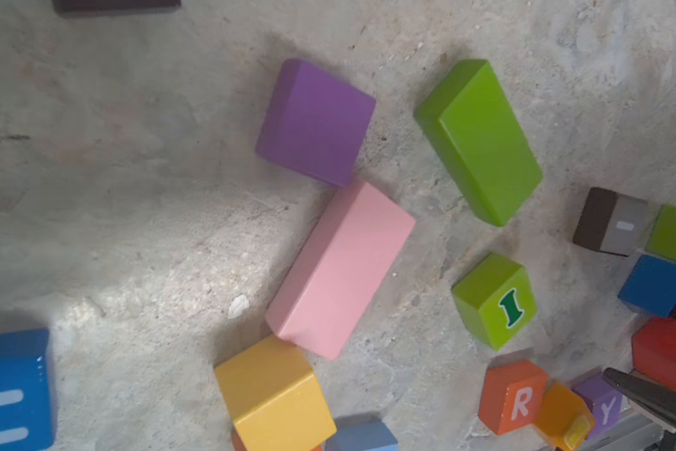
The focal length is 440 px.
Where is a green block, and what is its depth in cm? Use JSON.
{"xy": [466, 117], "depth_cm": 16.1}
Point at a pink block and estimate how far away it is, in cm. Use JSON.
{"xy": [360, 233], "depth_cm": 15.4}
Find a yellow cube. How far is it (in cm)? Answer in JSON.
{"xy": [268, 384], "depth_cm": 14.5}
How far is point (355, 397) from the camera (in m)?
0.195
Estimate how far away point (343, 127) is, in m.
0.140
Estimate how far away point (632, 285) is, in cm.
26.1
